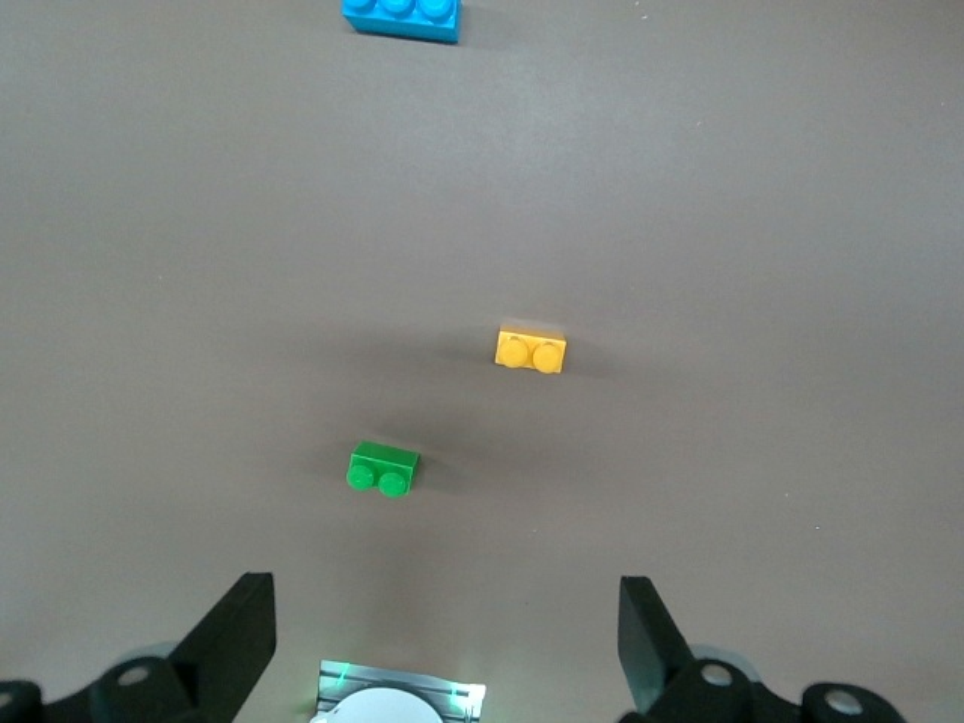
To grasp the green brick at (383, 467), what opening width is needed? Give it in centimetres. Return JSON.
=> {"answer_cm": 4.6}
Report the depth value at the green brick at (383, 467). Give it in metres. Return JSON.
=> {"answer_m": 0.585}
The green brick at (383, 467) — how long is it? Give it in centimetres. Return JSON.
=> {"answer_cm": 6.5}
